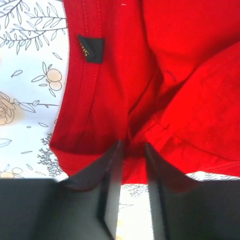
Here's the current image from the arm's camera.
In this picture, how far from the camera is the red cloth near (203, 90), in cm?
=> 15.3 centimeters, roughly.
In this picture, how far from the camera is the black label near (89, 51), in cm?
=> 12.9 centimeters, roughly.
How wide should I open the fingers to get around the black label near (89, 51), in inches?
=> About 0.5 inches, judging by the image.
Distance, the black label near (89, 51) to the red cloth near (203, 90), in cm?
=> About 9.0 centimeters apart.
